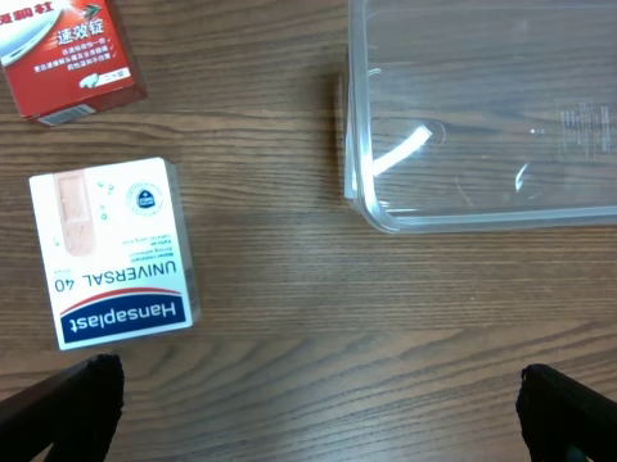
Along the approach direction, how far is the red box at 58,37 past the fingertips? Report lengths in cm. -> approx. 20.8 centimeters
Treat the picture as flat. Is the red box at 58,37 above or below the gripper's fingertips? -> above
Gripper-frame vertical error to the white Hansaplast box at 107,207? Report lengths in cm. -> 2.5 centimeters down
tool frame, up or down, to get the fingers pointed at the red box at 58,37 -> up
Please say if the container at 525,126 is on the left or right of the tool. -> right
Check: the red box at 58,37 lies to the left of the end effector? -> yes
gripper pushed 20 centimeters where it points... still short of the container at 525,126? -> yes
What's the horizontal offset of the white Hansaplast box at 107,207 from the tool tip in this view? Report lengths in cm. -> 12.8 centimeters to the left
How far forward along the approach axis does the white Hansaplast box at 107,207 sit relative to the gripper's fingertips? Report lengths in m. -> approx. 0.162 meters
